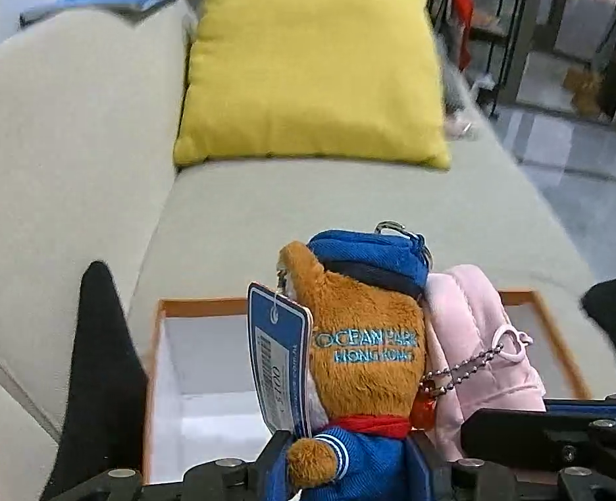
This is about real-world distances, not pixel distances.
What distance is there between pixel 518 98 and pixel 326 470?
2.587 meters

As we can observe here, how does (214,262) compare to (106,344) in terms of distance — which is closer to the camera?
(106,344)

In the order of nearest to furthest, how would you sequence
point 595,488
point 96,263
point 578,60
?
1. point 595,488
2. point 96,263
3. point 578,60

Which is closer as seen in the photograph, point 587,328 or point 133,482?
point 133,482

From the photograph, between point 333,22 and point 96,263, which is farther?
point 333,22

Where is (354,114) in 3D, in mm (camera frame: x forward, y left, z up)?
(712, -65, 202)

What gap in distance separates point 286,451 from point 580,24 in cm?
359.6

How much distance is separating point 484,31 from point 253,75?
56.72 inches

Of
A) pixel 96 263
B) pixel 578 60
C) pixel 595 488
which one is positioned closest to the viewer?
pixel 595 488

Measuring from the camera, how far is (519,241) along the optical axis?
2.049 feet

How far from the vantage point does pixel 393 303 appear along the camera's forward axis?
0.148 meters

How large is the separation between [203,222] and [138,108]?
181 millimetres

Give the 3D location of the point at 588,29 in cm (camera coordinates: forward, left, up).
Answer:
(276.3, -183.0, 160.0)

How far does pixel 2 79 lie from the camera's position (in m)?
0.384

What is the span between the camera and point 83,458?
30.6 cm

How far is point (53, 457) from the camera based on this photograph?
12.72 inches

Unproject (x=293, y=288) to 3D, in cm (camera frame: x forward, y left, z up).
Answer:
(15.3, 0.5, -1.1)

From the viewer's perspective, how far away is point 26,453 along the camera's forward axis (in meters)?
0.298

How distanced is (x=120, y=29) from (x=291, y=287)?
62.8cm

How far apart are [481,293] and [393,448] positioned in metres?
0.065

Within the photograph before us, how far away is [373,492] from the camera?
122 millimetres

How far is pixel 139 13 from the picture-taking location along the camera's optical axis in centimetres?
69.8

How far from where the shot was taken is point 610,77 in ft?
7.796
